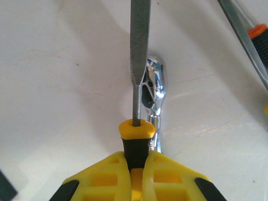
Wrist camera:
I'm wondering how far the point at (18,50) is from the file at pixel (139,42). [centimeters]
13.1 centimeters
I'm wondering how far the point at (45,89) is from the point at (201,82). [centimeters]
13.8 centimeters
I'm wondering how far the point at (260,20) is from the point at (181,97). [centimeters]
7.0 centimeters
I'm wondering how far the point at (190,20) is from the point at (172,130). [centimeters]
8.7 centimeters
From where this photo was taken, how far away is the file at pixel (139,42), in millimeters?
71 millimeters
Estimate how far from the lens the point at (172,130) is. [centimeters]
14.3 centimeters
